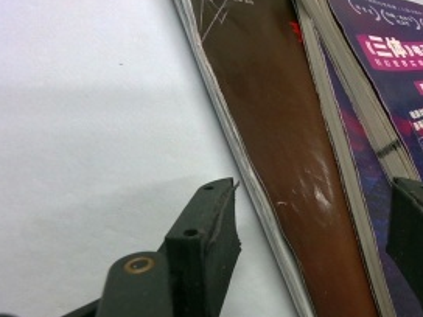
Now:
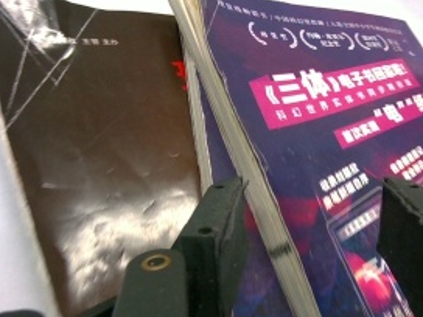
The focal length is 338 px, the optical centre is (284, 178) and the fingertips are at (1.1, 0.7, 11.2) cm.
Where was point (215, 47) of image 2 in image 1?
[333, 6]
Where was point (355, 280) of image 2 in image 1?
out of view
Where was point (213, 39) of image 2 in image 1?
[331, 2]
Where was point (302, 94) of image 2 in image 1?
[389, 52]
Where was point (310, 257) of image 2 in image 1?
[412, 154]
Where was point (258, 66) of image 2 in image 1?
[358, 27]
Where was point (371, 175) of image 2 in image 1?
out of view
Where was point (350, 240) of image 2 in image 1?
out of view
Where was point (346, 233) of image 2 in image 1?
out of view
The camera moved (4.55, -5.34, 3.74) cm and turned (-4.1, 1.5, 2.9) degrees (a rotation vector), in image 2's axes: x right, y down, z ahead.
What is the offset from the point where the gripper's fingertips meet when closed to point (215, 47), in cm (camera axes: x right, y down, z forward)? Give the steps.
Match in image 1: (333, 6)
Lens distortion: small
With the camera's turn undone = (333, 6) rotated by (4.1, -1.5, -2.9) degrees = (316, -27)
Shift in x = 316 − 215 = 101 px
Pixels from centre = 316 − 284 = 32 px
Depth = (focal length × move right − pixels from centre × move ahead) / shift = (338 × 4.55 − 32 × 3.74) / 101 = (1537.9 − 119.68) / 101 = 1418.22 / 101 = 14.0 cm
Right of the camera = (x − centre x) × depth / focal length = (215 − 284) × 14.0 / 338 = -2.9 cm
Down from the camera = (y − centre y) × depth / focal length = (47 − 178) × 14.0 / 338 = -5.4 cm
From the fingertips = (right, down, depth) − fingertips = (-2.9, -5.4, 14.0) − (1.1, 0.7, 11.2) = (-4.0, -6.1, 2.8) cm
Is that point where the fingertips would close? no
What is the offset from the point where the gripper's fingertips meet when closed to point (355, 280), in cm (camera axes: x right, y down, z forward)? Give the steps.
Match in image 1: out of view, so can't triangulate
Estimated depth ≈ 12.8 cm
Right of the camera = (x − centre x) × depth / focal length = (355 − 284) × 12.8 / 338 = 2.7 cm
Down from the camera = (y − centre y) × depth / focal length = (280 − 178) × 12.8 / 338 = 3.9 cm
From the fingertips = (right, down, depth) − fingertips = (2.7, 3.9, 12.8) − (1.1, 0.7, 11.2) = (1.6, 3.2, 1.6) cm
Is that point where the fingertips would close? no
